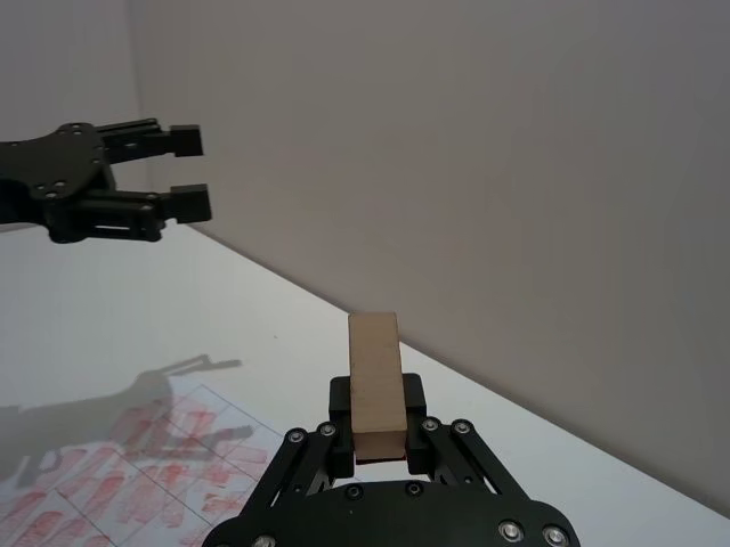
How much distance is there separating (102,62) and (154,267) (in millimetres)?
279

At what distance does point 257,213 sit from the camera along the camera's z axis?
0.544 metres

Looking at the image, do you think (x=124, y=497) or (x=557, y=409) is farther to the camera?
(x=557, y=409)

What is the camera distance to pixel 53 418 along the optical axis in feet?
1.117

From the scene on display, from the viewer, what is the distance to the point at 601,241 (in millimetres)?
297

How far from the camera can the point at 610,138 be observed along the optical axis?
277 millimetres

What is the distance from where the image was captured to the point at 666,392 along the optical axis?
0.297m

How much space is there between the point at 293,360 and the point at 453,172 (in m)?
0.210

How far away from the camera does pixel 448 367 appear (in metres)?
0.417

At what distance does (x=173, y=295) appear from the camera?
1.577ft

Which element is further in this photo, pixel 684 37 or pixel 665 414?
pixel 665 414

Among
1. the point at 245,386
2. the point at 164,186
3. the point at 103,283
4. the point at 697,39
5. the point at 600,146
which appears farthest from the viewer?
the point at 164,186

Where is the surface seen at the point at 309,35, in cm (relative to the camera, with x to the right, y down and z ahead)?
(-5.1, -21.9, 41.0)

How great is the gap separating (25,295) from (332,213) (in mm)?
350

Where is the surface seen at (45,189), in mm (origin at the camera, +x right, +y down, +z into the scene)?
(-154, -40, 213)

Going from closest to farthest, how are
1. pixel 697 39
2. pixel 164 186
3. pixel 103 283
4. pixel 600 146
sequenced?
pixel 697 39, pixel 600 146, pixel 103 283, pixel 164 186

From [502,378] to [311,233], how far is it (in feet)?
0.815

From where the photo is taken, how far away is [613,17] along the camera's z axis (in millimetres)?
258

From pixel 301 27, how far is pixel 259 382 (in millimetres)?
322

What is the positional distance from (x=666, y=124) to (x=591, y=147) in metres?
0.042

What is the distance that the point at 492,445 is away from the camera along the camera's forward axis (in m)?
0.326

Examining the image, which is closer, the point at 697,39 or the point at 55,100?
the point at 697,39

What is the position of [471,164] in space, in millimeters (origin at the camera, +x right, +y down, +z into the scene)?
(82, -84, 346)
